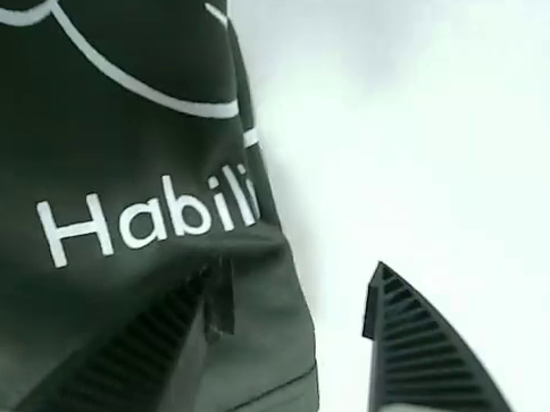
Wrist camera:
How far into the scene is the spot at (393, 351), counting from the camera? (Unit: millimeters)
It's roughly 97 mm from the lens.
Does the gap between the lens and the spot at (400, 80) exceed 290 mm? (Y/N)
N.
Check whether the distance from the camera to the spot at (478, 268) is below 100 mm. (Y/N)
N.
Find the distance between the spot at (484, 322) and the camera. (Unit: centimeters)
Around 21.3 cm.
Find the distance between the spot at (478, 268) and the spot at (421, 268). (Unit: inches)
Roughly 1.0 in in a straight line.
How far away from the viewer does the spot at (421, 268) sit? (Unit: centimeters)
It's about 19.8 cm away.
